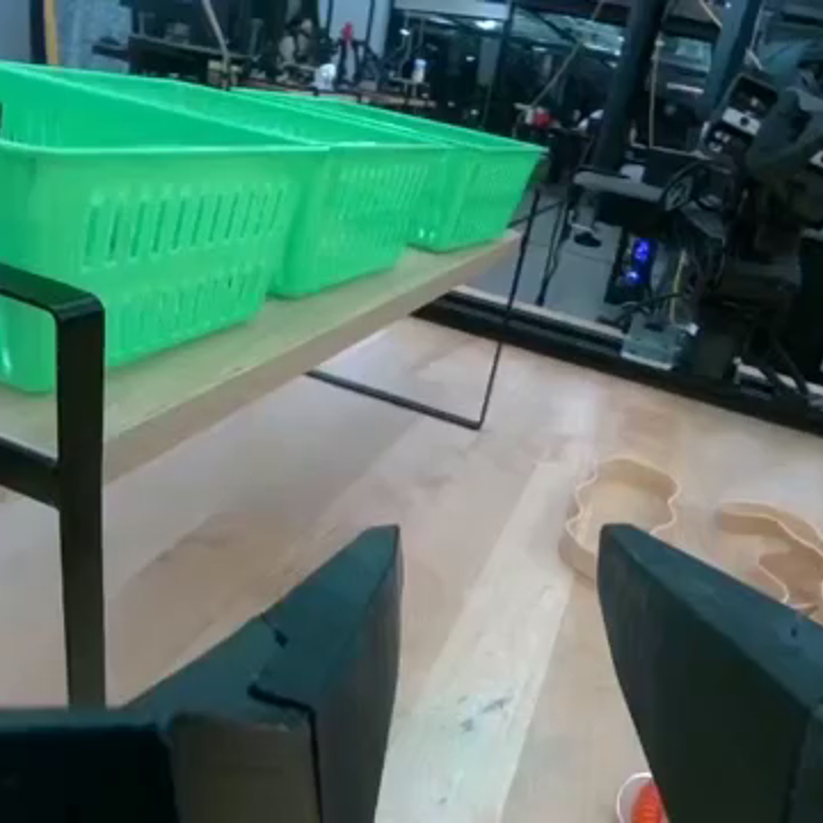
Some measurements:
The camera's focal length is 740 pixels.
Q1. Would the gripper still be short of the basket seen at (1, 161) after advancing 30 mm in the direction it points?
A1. yes

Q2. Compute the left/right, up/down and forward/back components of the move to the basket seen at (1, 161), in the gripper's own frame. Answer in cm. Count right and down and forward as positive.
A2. [-9.0, -5.4, 4.6]

